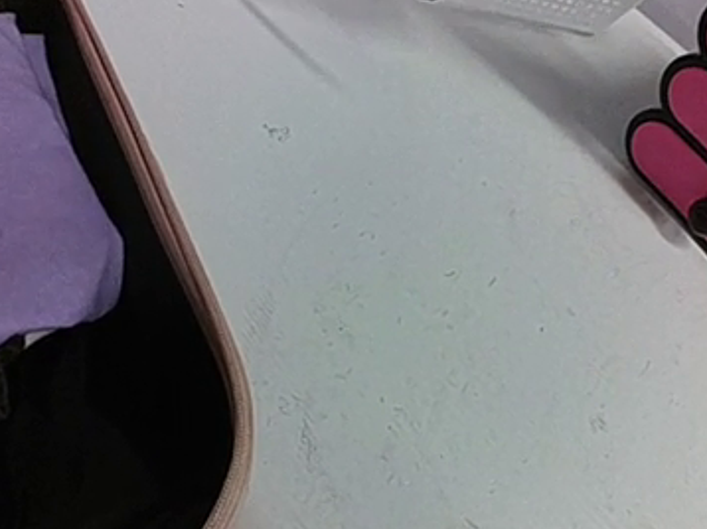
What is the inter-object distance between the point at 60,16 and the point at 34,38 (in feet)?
0.09

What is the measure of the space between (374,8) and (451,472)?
1.340 ft

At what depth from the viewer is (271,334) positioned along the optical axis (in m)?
0.38

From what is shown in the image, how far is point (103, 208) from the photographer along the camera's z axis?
323 mm

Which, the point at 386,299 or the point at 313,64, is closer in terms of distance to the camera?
the point at 386,299

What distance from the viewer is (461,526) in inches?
13.08

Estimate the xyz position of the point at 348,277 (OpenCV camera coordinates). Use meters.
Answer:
(-0.003, 0.008, 0.407)

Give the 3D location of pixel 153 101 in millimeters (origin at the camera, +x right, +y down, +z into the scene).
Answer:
(-144, -117, 463)

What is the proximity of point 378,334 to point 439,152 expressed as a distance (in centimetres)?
15.9

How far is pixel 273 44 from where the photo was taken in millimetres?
520

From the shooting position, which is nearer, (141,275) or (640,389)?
(141,275)

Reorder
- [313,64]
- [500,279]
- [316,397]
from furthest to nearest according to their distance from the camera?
[313,64]
[500,279]
[316,397]

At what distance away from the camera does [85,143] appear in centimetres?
34.0

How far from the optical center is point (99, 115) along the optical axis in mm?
320

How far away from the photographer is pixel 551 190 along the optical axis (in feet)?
1.58

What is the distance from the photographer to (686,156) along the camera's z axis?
46.2 centimetres

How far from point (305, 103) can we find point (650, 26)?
0.43m

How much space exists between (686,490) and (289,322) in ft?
0.86

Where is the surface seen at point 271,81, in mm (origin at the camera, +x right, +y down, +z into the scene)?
(-62, -136, 493)

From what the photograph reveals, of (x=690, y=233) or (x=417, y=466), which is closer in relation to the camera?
(x=417, y=466)

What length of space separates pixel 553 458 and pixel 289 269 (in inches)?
7.51

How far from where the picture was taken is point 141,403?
31.4cm

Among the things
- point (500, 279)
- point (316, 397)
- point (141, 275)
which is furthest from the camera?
point (500, 279)
